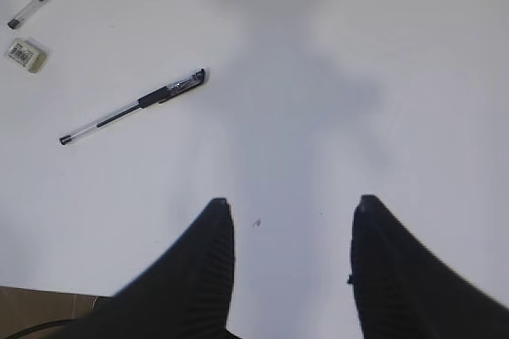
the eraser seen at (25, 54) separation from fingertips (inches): 16.7
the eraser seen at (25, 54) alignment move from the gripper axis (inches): 9.9 to the left; 2.3 down
